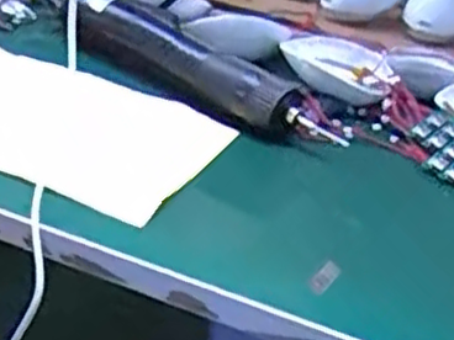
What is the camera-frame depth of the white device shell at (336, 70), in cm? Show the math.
Edges: (279, 46), (387, 87)
True size across the view ≈ 7.8 cm
Apparent size = √((387 − 279)² + (87 − 46)²) = 116 px
Focal length ≈ 840 px
Depth = focal length × true size / apparent size = 840 × 7.8 / 116 = 56.5 cm
